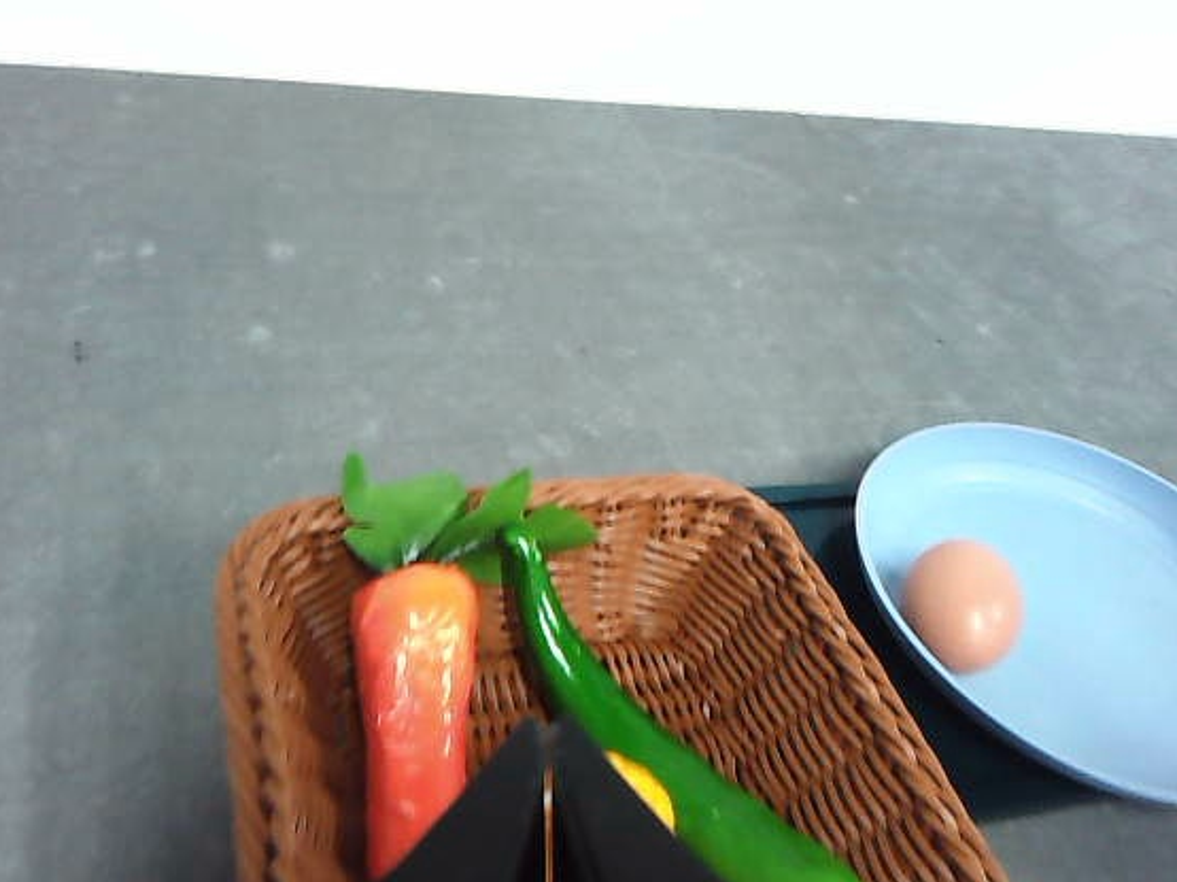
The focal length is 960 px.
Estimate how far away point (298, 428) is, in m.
0.431
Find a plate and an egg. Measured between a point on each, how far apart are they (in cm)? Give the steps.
Plate: pixel (1101, 689), depth ~ 40.3 cm
Egg: pixel (961, 596), depth ~ 37.9 cm
Gap in the image plane ~ 7.9 cm
Depth gap = 40.3 - 37.9 = 2.4 cm
Distance = sqrt(gap in the image plane**2 + depth gap**2) = sqrt(7.9**2 + 2.4**2) = 8.3 cm
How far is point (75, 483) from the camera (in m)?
0.385
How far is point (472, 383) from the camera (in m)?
0.476
